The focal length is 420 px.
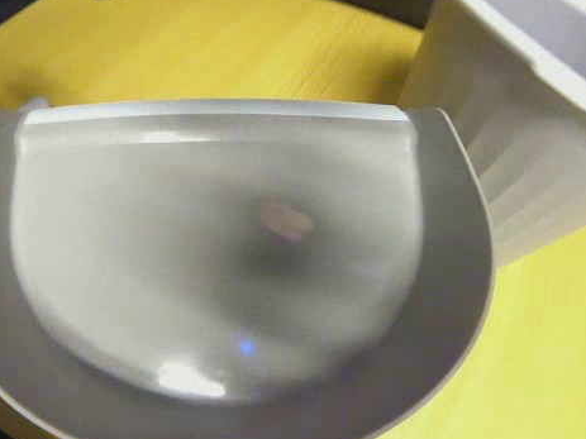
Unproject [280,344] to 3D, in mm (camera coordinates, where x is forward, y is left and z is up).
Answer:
(151, 4, -55)

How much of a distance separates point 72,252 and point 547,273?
0.458 m

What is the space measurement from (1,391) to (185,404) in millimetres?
68

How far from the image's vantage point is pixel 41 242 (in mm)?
146

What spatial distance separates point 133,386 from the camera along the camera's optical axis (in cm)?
13.2

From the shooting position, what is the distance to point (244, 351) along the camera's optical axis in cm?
14.8

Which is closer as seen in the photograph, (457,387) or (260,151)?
(260,151)

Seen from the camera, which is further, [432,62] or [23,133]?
[432,62]

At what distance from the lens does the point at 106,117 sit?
16.2cm

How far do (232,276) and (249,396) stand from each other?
0.055m

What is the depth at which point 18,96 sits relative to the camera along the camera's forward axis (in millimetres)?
434

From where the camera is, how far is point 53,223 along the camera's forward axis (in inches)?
5.93

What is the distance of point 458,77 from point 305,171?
0.134 metres

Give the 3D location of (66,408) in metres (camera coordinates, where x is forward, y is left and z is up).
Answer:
(0.102, 0.071, -0.069)

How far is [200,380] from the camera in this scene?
14.0 cm

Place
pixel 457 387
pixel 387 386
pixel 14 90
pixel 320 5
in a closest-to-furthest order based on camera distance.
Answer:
pixel 387 386
pixel 457 387
pixel 14 90
pixel 320 5

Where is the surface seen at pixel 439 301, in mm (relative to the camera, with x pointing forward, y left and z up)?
(149, -59, -35)

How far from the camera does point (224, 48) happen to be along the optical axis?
49.9 centimetres

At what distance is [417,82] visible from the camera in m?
0.283

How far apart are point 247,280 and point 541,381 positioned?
1.225 feet

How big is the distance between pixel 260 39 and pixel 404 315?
19.32 inches

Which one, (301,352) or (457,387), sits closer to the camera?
(301,352)

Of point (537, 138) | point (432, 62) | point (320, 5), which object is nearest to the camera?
point (537, 138)
